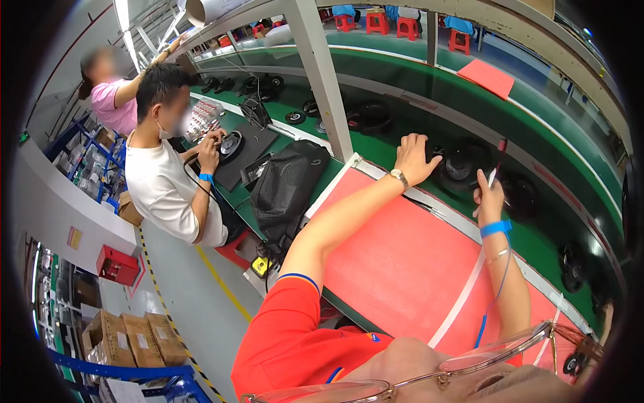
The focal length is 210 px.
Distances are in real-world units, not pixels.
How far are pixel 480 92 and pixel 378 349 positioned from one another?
39.02 inches

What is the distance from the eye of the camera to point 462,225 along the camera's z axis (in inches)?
15.65

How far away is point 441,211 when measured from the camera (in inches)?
16.81

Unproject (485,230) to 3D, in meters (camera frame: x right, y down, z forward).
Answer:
(0.315, 0.047, 0.312)

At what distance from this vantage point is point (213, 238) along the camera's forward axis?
30.13 inches

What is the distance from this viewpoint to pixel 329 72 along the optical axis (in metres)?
0.325

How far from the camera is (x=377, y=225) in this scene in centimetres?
44.7

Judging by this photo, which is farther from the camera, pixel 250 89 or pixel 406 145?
pixel 250 89

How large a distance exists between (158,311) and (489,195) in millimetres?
2326

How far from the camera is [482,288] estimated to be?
0.316 meters

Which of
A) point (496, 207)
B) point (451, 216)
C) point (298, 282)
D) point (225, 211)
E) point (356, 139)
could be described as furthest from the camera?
point (225, 211)

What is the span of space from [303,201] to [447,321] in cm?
42.5

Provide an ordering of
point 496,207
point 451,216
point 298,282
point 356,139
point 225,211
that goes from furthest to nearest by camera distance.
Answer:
point 225,211 → point 356,139 → point 451,216 → point 496,207 → point 298,282

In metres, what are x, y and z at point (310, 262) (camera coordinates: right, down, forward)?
(-0.024, 0.089, 0.321)

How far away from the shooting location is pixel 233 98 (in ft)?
3.295

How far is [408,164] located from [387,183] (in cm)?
7.4

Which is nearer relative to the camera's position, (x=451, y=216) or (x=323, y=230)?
(x=323, y=230)

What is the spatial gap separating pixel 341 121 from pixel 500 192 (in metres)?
0.386

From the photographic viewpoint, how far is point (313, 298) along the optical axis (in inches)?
10.62

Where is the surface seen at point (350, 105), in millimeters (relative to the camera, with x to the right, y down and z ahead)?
(85, -344, 634)

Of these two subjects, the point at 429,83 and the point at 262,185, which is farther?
the point at 429,83

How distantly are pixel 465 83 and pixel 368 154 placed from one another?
0.665m

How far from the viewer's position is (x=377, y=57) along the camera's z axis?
2.839 ft
